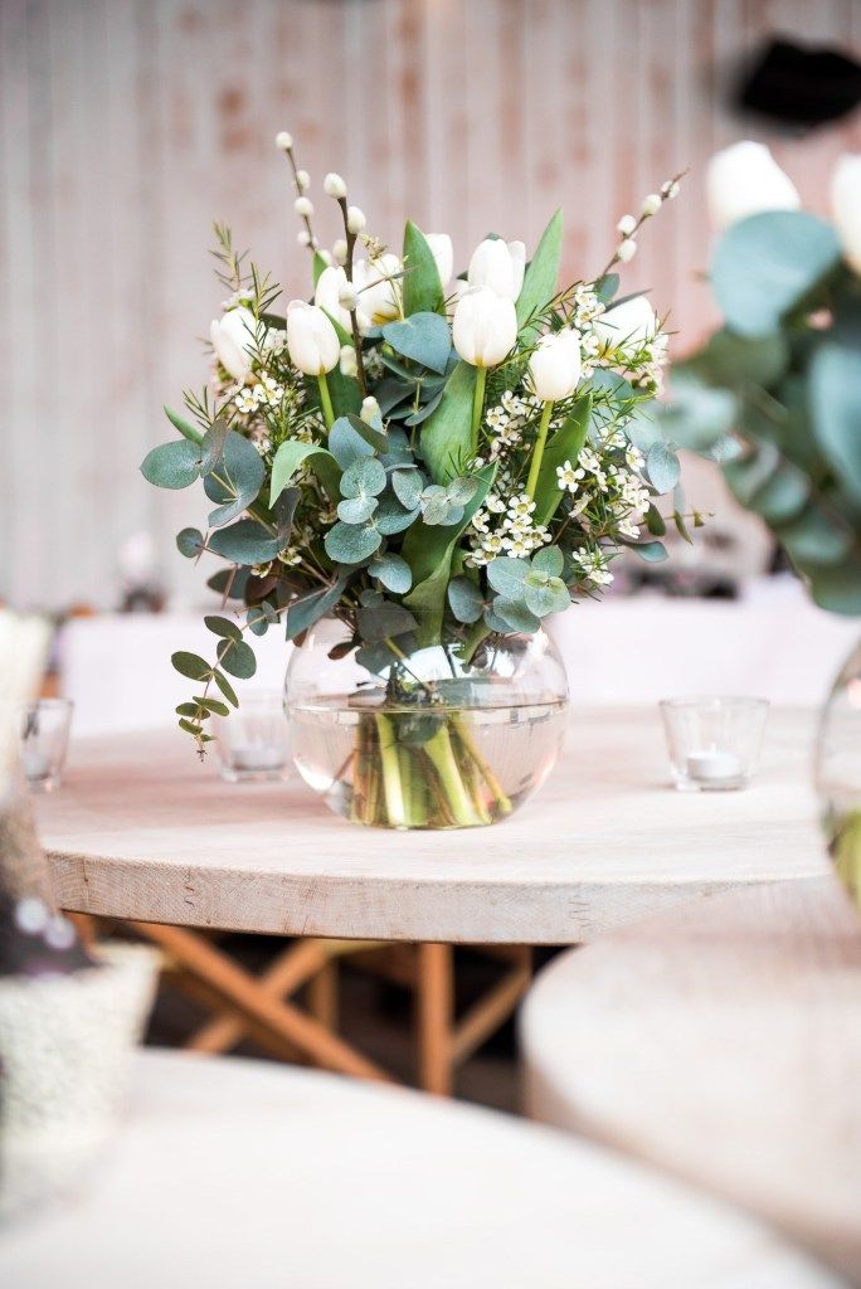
| the floral arrangement seen at column 416, row 447 distance from viewpoint | 1.3 m. |
| the glass votive holder seen at column 713, row 742 camera depth | 1.5 m. |
| Euclidean distance the clear glass vase seen at column 427, row 728 to the large green leaf seen at column 437, row 562 | 0.1 m. |
| the large green leaf seen at column 437, row 562 z distance from camera | 1.3 m. |
| estimated depth of the surface at column 0, row 706 | 0.9 m. |
| estimated depth of the clear glass vase seen at column 427, row 728 | 1.3 m. |
| the round table top seen at column 426, row 876 distance to camera | 1.2 m. |
| the surface at column 418, row 439 depth estimate | 1.3 m. |
